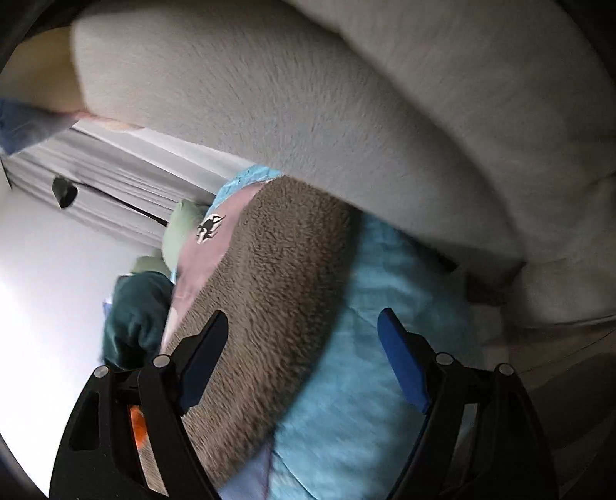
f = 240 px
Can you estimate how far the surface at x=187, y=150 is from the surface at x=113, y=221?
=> Roughly 855 mm
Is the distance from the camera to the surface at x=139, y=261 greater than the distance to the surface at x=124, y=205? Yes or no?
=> Yes
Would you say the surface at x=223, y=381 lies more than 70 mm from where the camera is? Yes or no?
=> Yes
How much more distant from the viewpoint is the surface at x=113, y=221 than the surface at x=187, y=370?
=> Roughly 1080 mm
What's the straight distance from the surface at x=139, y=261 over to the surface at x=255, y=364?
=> Roughly 1561 mm
